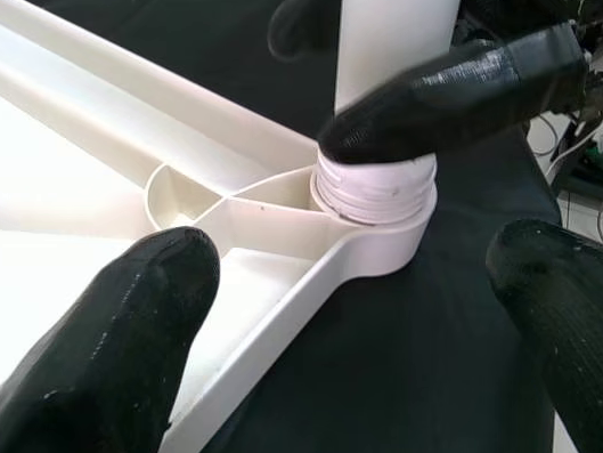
nearer the camera? point (130, 70) or point (198, 45)
Reply in plain English.
Answer: Point (130, 70) is nearer the lens.
Which of the two, point (148, 402) or point (449, 250), is further from the camera? Reply in plain English.
Answer: Point (449, 250) is more distant.
Which one's further back, point (99, 281) or point (469, 113)? Reply in plain English.
Answer: Point (469, 113) is further away.
Estimate depth: point (343, 281). [cm] Round it. Reply in plain English.
Answer: The camera is 20 cm from point (343, 281).
Estimate the distance that separates point (343, 281) and point (99, 281). [cm] Round it. Reply in plain English.
Answer: 13 cm or so.
